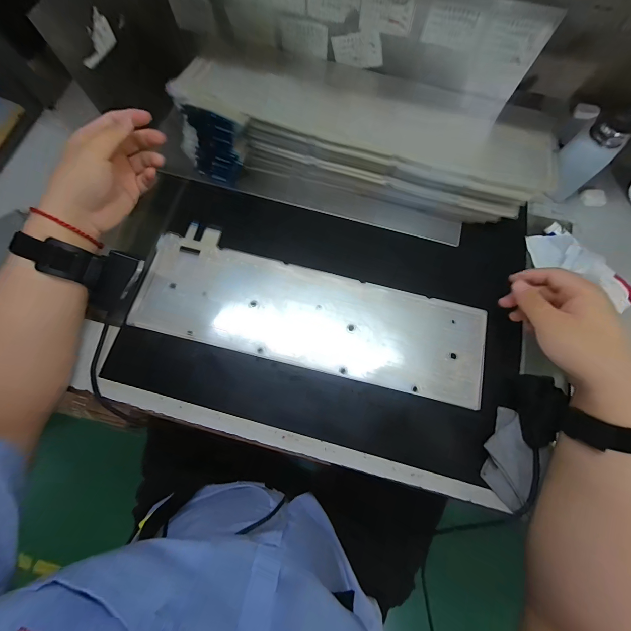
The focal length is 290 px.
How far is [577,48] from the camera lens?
454 millimetres

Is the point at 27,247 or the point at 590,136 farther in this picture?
the point at 590,136

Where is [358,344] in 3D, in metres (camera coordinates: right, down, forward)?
(0.052, 0.036, 0.354)

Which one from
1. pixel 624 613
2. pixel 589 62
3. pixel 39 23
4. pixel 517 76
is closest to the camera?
pixel 624 613

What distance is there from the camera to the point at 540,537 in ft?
0.931

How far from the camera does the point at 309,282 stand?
37.6 cm

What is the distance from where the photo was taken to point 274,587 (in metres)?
0.263

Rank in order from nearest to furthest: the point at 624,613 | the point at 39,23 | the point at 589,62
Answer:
the point at 624,613
the point at 39,23
the point at 589,62

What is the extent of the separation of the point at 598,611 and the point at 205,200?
0.615 m

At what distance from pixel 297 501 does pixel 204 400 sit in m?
0.251

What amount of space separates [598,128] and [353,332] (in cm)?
37.4

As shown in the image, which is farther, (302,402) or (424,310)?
(424,310)

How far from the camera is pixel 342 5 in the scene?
330 millimetres

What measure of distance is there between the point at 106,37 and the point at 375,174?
1.158ft

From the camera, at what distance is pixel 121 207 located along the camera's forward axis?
33.9cm

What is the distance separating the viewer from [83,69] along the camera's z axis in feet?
1.073

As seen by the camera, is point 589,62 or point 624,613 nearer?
point 624,613

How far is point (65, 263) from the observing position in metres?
0.301

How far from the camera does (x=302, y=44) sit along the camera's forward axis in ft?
1.233

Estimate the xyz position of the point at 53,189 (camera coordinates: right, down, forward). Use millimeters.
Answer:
(-259, -125, 288)

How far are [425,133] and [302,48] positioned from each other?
202 mm

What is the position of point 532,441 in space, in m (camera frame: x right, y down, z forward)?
(0.239, 0.139, 0.321)

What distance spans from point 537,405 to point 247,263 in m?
0.379
